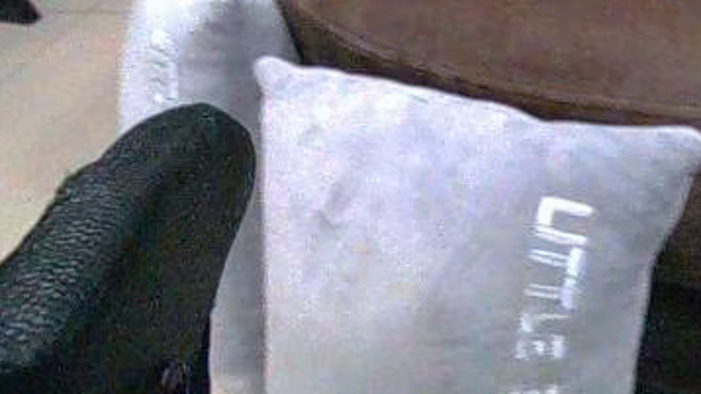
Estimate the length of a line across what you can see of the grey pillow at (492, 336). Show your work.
Real size: about 21.5 cm
Edge pixels: (267, 298), (634, 360)
Size in pixels = sqrt((634 - 267)^2 + (360 - 298)^2) = 372 px
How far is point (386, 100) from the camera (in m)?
0.45
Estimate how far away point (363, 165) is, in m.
0.44
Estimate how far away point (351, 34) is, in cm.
54.5
